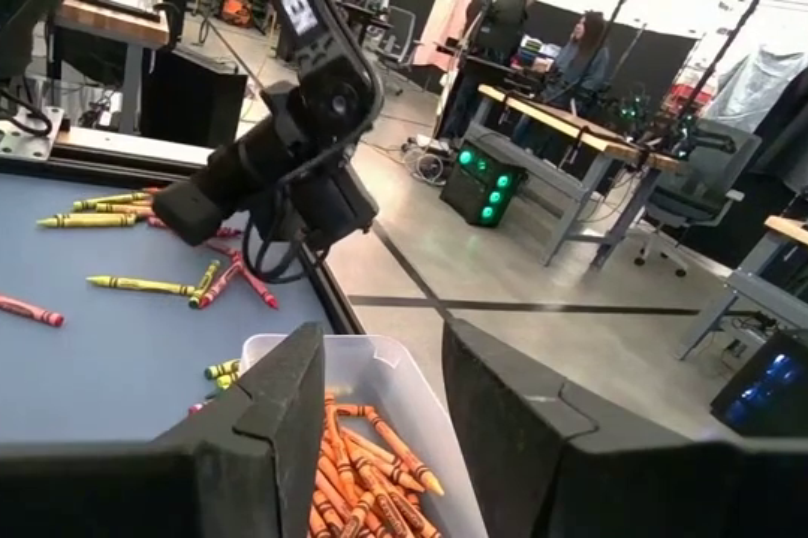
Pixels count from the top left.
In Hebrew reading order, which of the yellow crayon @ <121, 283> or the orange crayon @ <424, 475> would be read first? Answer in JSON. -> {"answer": "the orange crayon"}
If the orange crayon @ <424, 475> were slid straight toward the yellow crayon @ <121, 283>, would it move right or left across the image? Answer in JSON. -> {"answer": "left"}
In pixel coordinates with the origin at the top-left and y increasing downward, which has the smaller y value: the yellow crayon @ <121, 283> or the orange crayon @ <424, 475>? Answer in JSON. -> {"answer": "the yellow crayon"}
